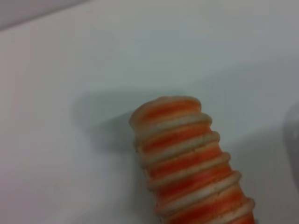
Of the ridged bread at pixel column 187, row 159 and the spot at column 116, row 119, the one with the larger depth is the spot at column 116, row 119.
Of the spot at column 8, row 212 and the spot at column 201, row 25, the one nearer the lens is the spot at column 8, row 212.
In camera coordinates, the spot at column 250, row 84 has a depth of 24 cm.
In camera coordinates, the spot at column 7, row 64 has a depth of 24 cm.
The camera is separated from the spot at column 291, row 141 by 23 cm.
